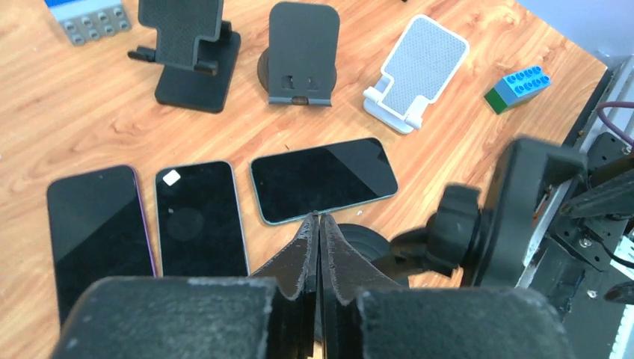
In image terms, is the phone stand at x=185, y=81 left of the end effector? yes
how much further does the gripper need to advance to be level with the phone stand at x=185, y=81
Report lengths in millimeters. approximately 220 mm
